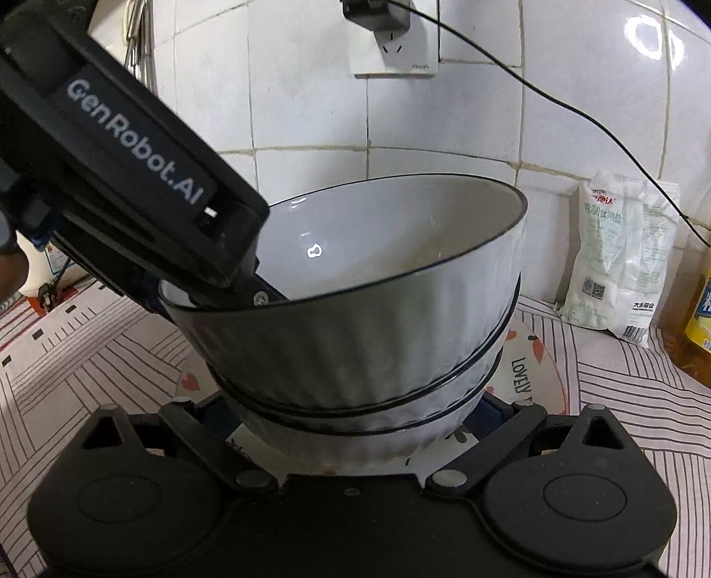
Q1. Depth of the point at (414, 259) from the viewer? Roughly is fine.
A1. 6 inches

Q2. how much deeper in the frame is the point at (521, 189) than the point at (352, 258)
Roughly is fine.
A2. 5 inches

Q3. camera to the point at (118, 363) longer than camera to the point at (218, 110)? Return a boolean.
A3. false

